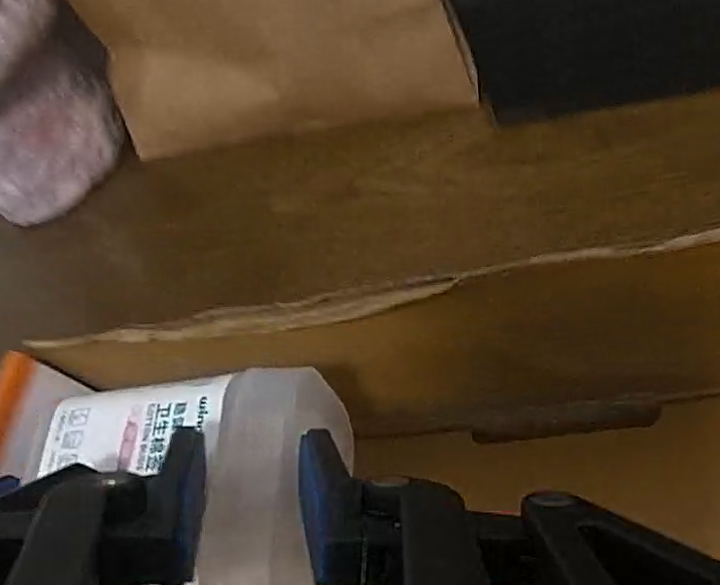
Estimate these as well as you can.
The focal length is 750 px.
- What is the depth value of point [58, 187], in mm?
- Estimated at 416 mm.
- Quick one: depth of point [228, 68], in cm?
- 36.3 cm.
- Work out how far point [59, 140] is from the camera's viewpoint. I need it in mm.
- Around 404 mm.
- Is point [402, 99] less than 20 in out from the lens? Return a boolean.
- True
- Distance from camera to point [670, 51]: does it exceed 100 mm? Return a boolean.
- True
